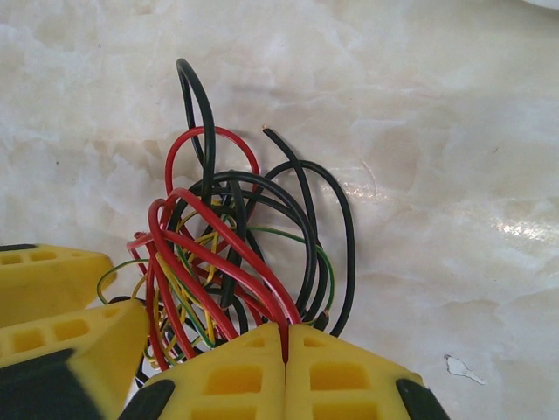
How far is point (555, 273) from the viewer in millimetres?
124

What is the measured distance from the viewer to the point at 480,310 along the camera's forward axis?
0.437ft

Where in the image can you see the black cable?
(348, 246)

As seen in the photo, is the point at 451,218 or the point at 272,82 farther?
the point at 272,82

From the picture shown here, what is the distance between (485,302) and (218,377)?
4.37 inches

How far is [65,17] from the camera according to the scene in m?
0.195

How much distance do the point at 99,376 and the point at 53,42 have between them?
194 millimetres

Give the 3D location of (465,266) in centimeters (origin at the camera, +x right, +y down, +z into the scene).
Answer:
(7.3, 2.1, 13.4)

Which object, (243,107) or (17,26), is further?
(17,26)

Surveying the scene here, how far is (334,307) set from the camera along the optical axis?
0.154 metres

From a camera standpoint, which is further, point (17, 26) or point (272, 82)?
point (17, 26)

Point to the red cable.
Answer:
[229, 134]

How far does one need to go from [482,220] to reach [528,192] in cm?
1.8

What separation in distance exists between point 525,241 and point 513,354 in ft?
0.145

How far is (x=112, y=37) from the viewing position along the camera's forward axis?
0.604ft

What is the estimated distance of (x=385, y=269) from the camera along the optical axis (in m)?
0.144

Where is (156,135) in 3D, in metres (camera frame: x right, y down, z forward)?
(-0.064, -0.041, 0.179)

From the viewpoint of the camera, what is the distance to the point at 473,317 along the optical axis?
13.4 centimetres

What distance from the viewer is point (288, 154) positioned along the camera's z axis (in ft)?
0.498
